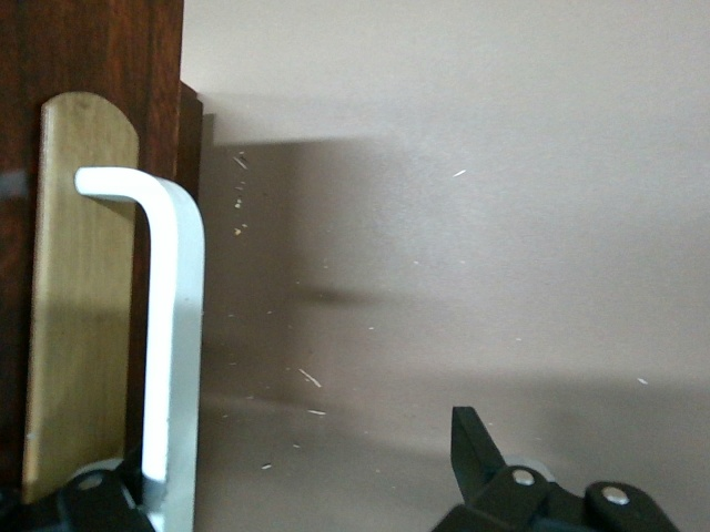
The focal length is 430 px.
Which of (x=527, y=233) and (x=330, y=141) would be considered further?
(x=330, y=141)

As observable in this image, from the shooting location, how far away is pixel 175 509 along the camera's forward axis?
88 mm

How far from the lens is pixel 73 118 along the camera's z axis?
118 mm

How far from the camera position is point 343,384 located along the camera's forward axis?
0.856ft

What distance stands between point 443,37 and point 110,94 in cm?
18.8

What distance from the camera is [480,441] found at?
0.130 metres

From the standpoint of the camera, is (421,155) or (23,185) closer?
(23,185)

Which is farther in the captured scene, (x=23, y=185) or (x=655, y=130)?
(x=655, y=130)

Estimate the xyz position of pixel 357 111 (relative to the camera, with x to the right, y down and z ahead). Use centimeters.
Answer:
(0.0, -9.6, 25.9)

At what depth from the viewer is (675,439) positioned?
21.2 cm

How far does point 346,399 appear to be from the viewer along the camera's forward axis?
0.260 metres

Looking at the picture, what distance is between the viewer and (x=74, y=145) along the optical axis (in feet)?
0.389

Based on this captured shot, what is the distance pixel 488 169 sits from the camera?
0.782 feet

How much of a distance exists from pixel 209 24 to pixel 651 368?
0.337m

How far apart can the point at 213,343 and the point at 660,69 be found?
29.9cm

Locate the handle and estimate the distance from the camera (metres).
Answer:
(178, 334), 0.110 metres

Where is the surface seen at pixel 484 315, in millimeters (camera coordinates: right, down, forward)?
(70, 25, 239)

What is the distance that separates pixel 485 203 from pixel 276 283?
13.5 centimetres
